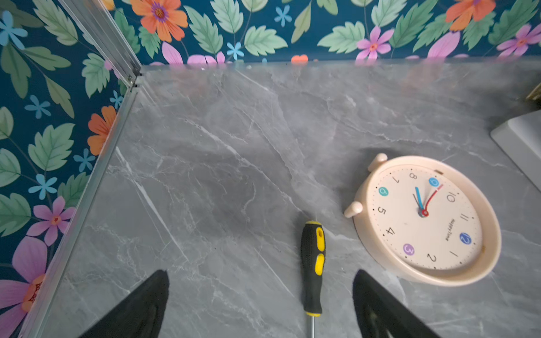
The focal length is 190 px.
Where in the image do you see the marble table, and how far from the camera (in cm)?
column 205, row 175, 27 centimeters
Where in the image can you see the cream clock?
column 427, row 220
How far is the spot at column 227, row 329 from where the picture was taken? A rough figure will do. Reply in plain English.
Roughly 20 centimeters.
